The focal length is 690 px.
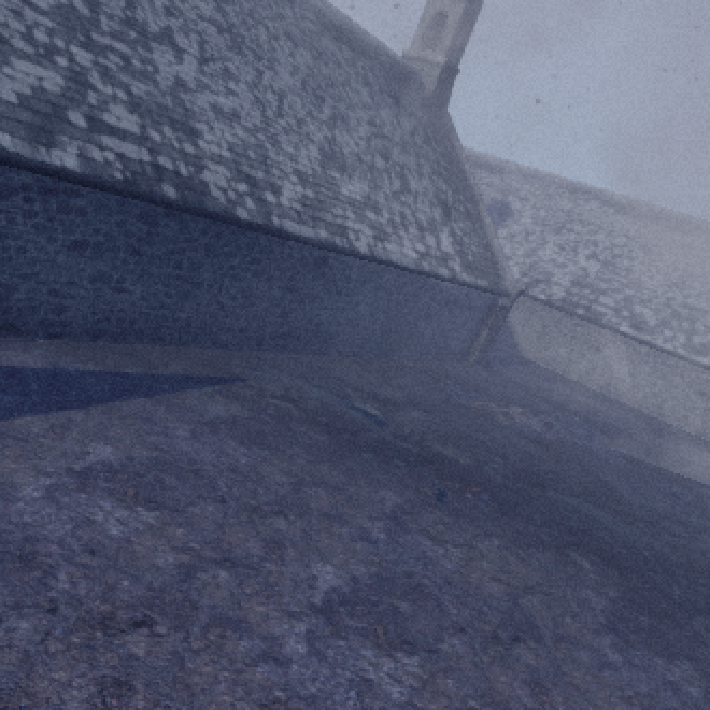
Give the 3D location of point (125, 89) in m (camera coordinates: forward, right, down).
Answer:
(13.01, -4.26, -4.78)

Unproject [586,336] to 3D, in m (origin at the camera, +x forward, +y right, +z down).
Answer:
(35.15, 10.79, -0.59)

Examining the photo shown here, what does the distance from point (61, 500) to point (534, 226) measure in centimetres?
3615

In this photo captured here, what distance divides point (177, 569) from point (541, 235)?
35580 millimetres

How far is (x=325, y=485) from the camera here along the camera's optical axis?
10.5 m

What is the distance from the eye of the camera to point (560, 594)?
10.0 metres

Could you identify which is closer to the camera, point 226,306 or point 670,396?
point 226,306

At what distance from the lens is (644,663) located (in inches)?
353

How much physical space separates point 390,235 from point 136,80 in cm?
895

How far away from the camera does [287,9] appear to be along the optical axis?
68.5ft

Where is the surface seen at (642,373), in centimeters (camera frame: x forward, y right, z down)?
(3381, 1292, 112)

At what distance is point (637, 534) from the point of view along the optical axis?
47.4 ft

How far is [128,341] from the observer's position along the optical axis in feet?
44.1

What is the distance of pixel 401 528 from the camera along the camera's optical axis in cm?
1005

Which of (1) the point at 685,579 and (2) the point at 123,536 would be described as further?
(1) the point at 685,579

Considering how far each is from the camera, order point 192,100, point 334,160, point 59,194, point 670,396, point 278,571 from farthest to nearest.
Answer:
point 670,396
point 334,160
point 192,100
point 59,194
point 278,571

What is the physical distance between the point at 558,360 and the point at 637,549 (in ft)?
75.2

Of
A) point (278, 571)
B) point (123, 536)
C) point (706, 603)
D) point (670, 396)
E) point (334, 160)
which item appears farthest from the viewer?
point (670, 396)

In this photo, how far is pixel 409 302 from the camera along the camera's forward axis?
22.2 metres

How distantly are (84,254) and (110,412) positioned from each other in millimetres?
3416

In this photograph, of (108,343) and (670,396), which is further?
(670,396)

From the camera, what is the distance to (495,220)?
134 feet

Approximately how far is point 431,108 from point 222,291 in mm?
16257
